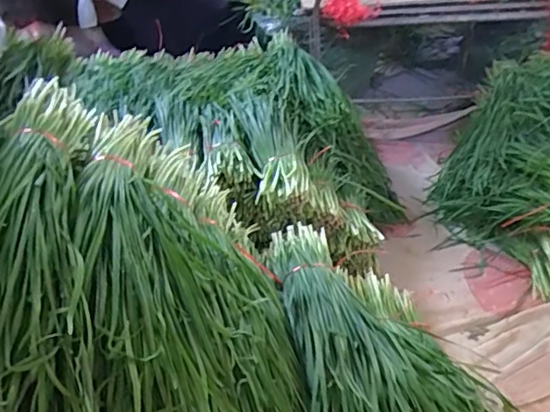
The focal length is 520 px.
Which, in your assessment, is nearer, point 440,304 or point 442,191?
point 440,304

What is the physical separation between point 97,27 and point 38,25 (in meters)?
0.23

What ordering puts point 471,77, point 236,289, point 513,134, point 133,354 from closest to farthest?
point 133,354, point 236,289, point 513,134, point 471,77

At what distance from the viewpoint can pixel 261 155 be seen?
1079 millimetres

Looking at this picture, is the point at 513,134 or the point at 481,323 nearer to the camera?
the point at 481,323

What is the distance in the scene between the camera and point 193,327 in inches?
23.69

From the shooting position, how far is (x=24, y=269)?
0.55 m

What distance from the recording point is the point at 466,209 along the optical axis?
1.25 meters

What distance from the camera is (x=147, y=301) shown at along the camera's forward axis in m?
0.58

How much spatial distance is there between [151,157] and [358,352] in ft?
1.41

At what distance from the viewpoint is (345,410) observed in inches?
25.68

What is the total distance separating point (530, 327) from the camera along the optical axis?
1020 mm

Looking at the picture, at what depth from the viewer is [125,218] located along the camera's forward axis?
2.134ft

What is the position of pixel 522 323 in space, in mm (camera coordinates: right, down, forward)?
(490, 232, 1033)

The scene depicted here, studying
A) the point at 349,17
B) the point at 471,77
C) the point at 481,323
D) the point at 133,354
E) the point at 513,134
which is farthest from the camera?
the point at 471,77

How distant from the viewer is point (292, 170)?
1006 millimetres

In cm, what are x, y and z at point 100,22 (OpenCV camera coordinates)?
(-58.1, -61.2, 171.3)

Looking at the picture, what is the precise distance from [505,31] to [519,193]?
76.0cm

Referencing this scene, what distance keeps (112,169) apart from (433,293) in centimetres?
68.1

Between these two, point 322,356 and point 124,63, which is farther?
point 124,63

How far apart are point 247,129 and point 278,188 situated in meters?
0.19

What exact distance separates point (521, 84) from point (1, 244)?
119.3cm

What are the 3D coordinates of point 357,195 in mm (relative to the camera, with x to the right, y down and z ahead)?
(185, -24, 1161)
